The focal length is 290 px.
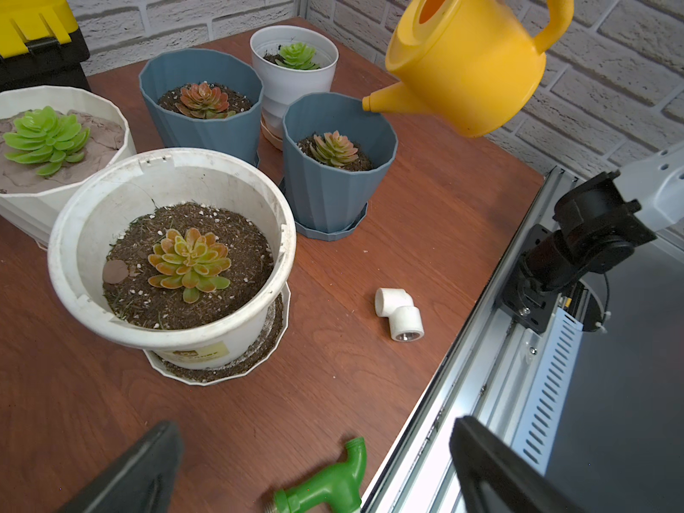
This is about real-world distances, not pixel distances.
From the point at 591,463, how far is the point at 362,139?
1.469 ft

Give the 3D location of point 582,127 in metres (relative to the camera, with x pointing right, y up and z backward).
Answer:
(0.469, 0.237, -0.617)

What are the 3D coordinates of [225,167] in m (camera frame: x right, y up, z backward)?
(-0.106, 0.075, -0.254)

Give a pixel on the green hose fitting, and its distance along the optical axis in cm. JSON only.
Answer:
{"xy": [332, 483], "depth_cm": 24.7}

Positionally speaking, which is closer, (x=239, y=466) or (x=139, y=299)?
(x=139, y=299)

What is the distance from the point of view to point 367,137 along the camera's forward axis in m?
0.397

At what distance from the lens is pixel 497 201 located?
1.821 ft

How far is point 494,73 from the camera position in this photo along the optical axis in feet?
0.844

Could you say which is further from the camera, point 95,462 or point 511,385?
point 511,385

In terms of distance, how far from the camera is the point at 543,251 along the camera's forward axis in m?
0.433

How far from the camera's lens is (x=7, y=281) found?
277 millimetres

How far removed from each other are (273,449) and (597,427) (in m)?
0.382

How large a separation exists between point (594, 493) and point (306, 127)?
51.2 cm

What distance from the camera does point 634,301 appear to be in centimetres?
50.0

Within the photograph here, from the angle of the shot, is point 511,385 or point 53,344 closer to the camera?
point 53,344

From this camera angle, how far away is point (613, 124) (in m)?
0.589

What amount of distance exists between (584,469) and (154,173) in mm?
526

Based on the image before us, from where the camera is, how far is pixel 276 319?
32.5 cm
